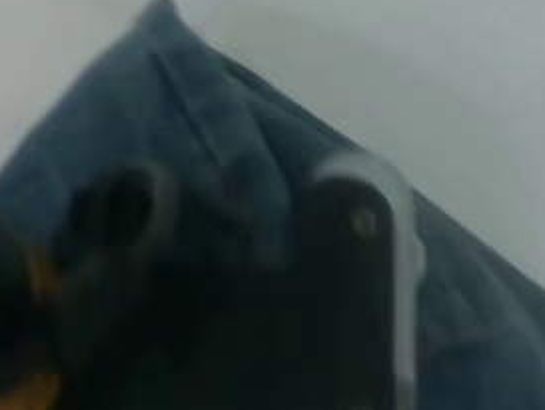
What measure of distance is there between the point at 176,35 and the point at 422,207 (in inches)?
4.60

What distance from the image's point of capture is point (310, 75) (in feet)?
1.494

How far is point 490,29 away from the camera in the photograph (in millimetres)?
441

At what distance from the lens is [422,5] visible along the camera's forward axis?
452mm

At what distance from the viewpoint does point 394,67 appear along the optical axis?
1.464 feet

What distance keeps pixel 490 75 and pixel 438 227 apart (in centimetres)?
6.3

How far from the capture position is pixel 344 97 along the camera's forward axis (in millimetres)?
448

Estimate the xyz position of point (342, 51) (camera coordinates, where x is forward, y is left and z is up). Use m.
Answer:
(0.455, -0.026, 0.058)

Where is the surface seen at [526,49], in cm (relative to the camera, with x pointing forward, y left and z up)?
(43.5, -9.1, 5.6)

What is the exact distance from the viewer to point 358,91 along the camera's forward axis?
0.447m

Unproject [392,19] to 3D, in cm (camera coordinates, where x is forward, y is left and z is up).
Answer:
(45.4, -4.5, 7.0)

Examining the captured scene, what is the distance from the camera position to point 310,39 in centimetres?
46.1

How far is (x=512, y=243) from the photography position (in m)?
0.411

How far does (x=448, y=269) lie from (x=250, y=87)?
0.110 meters

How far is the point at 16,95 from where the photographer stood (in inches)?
19.16
